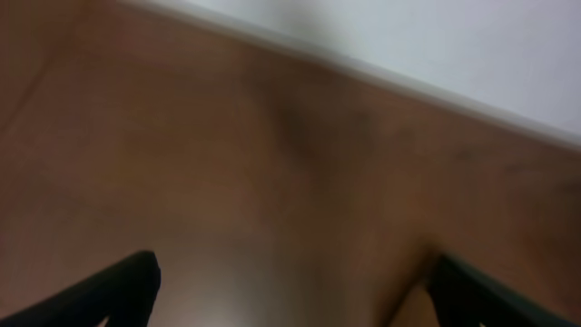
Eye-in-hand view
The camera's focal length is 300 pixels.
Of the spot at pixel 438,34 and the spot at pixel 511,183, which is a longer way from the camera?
The spot at pixel 511,183
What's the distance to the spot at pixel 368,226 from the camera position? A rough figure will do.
0.47 m
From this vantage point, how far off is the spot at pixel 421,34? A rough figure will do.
0.45 m
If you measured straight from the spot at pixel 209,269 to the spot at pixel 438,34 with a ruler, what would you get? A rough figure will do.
0.49 m
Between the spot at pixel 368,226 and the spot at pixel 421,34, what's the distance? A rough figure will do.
0.31 m
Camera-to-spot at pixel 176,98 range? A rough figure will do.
0.50 m
